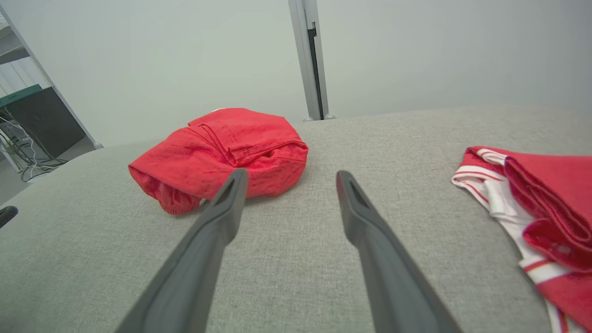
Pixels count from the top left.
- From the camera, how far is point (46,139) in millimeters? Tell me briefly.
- Roughly 1433 millimeters from the viewpoint.
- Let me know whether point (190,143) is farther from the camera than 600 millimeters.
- No.
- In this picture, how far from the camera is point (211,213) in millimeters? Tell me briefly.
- Looks like 80 millimeters.
